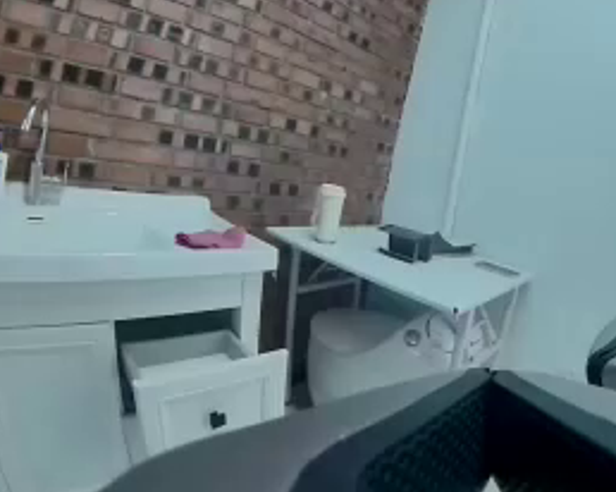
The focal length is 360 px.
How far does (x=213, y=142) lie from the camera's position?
1.524 m

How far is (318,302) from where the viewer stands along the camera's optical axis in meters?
1.754

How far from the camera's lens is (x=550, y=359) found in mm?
1314

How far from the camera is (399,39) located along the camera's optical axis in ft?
6.064

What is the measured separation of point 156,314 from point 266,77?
107.7 cm

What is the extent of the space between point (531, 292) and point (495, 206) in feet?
1.458

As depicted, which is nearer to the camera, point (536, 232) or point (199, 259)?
point (199, 259)

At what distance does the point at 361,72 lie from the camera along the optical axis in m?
1.790

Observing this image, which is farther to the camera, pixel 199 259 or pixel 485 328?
pixel 485 328

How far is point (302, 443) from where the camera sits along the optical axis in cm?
7.8

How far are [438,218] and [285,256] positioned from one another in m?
0.785

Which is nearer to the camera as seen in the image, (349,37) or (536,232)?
(536,232)

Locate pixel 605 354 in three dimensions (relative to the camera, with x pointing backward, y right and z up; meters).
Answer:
(-0.126, 0.129, -0.058)

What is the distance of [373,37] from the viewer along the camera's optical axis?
175.7 cm

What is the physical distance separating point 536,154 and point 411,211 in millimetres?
764

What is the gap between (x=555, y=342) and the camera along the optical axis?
1295mm

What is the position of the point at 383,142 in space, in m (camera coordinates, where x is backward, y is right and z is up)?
(-1.995, 0.398, 0.589)

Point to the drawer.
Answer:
(206, 385)
